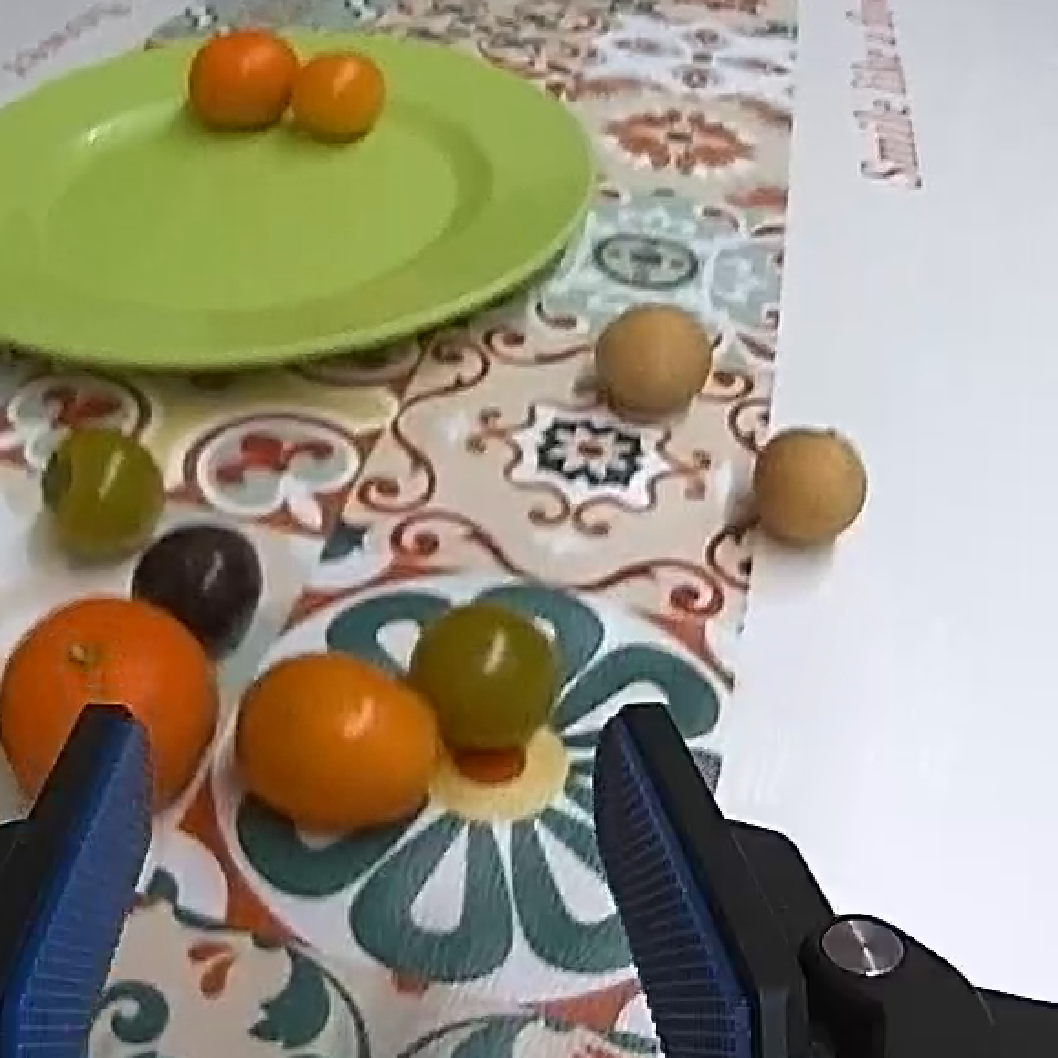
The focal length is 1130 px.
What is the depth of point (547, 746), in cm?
20.5
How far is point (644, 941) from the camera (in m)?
0.10
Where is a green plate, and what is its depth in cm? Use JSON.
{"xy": [86, 227], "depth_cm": 35.1}
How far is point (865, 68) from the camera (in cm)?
45.9
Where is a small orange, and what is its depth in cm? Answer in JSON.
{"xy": [106, 647], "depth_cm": 18.8}
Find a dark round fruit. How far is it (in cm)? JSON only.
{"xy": [198, 572], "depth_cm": 21.5}
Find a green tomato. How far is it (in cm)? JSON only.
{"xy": [483, 664], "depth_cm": 19.4}
